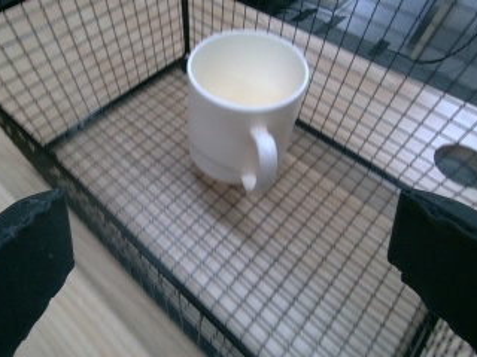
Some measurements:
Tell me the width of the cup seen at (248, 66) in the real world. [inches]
approximately 2.8in

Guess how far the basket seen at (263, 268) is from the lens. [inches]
approximately 9.4in

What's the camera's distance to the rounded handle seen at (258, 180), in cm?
approximately 20.2cm

